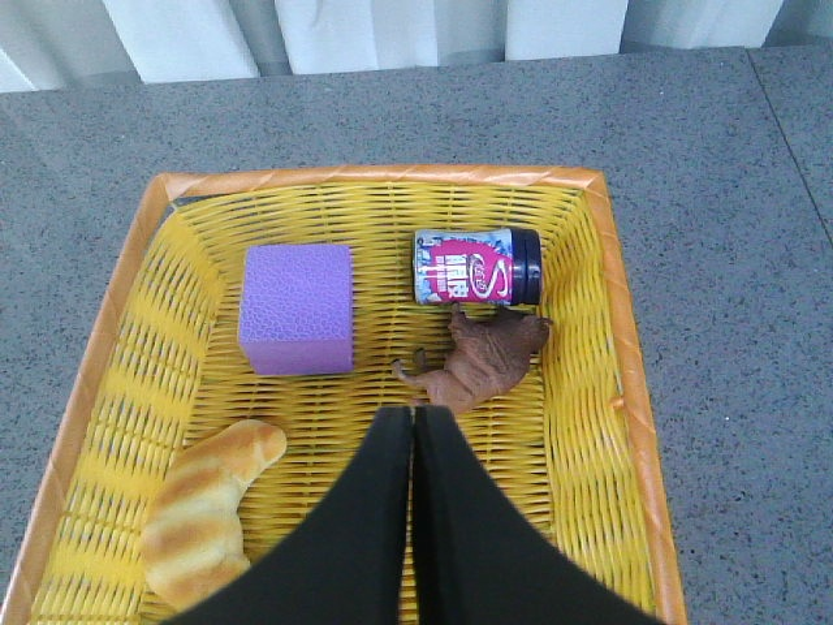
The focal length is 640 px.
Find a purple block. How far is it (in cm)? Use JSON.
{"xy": [296, 302], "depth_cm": 35.8}
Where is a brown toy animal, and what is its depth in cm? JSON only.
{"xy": [487, 363], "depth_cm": 37.0}
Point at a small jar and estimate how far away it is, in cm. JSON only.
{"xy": [492, 266], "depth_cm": 38.6}
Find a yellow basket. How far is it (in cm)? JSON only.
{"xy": [568, 442], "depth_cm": 35.7}
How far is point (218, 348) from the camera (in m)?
0.41
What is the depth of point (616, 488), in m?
0.32
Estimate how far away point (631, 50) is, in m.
0.56
